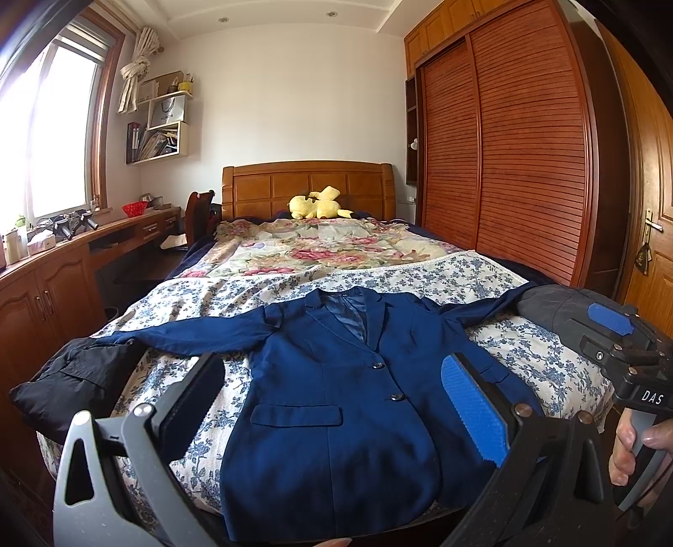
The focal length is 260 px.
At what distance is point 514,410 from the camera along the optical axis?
62 mm

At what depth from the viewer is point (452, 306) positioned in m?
0.656

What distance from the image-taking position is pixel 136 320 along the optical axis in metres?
0.595

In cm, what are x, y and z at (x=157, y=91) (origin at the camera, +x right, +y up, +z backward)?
(-152.5, 162.3, -138.2)

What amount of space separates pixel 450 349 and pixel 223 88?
8.073 feet

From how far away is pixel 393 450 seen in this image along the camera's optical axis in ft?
0.861

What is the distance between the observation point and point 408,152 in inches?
82.50

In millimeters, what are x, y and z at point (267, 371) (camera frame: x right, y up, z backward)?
(-118, -164, -426)

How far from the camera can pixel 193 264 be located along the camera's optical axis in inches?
43.78

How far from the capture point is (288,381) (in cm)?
40.8

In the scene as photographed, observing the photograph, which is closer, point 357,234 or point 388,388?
point 388,388

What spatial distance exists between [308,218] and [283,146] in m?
0.722

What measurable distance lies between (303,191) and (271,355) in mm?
1754

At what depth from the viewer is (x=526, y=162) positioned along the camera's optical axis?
2.625ft

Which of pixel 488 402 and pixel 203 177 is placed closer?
pixel 488 402

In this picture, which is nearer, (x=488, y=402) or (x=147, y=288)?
(x=488, y=402)

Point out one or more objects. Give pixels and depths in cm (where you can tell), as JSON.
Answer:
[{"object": "black garment", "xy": [72, 378]}, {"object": "bed", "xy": [484, 269], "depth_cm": 87.1}]

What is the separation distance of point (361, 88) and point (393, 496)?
2.551 m
